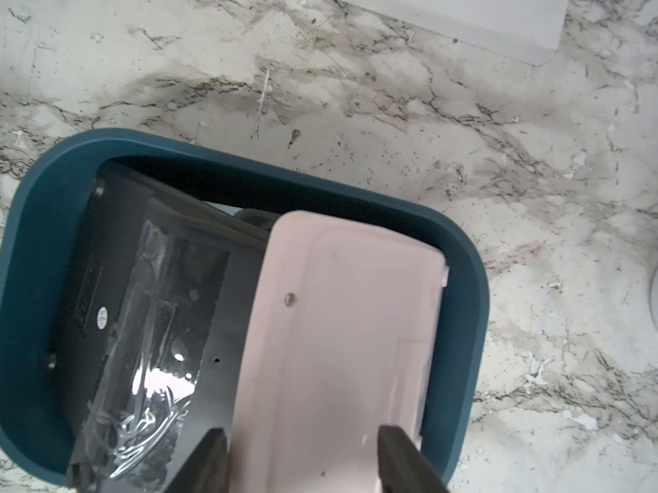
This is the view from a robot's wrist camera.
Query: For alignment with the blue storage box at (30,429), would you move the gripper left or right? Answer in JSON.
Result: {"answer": "left"}
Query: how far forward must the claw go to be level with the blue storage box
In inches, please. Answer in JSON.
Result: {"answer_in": 2.0}
